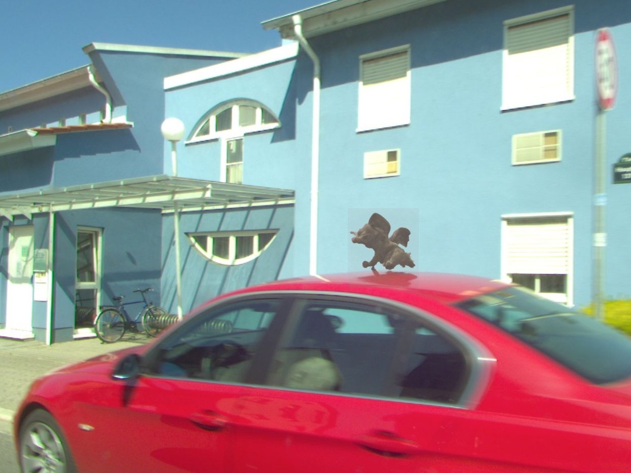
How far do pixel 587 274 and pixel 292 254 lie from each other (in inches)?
214

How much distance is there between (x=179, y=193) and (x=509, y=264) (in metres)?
5.20

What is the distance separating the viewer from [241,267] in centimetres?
1070

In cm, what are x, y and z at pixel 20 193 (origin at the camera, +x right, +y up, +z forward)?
(-500, 69, 906)

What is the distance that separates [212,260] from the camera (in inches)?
448

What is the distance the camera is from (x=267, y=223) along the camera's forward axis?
1036cm

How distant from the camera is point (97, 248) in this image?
11.2 metres

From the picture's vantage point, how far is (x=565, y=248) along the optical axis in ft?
21.8

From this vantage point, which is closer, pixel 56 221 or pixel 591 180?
pixel 591 180

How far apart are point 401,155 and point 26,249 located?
813 cm

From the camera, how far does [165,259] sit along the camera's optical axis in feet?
39.8

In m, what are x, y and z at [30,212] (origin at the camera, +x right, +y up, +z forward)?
(-5.64, 0.43, 10.58)

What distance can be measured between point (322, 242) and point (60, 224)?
531cm

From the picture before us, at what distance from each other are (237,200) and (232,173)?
162cm

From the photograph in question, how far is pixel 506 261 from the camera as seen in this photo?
707 centimetres

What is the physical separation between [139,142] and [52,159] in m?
1.94

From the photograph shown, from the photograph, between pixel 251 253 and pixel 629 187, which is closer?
pixel 629 187

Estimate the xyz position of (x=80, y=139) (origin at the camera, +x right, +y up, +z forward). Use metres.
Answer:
(-4.72, 1.87, 10.73)

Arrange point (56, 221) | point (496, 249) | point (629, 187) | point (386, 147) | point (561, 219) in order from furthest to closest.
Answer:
point (56, 221) > point (386, 147) > point (496, 249) > point (561, 219) > point (629, 187)

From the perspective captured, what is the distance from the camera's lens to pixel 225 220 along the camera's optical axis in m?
11.1

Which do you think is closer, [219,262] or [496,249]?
[496,249]

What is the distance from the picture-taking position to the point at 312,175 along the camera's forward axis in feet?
29.8

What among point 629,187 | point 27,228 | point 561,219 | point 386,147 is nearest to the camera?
point 629,187
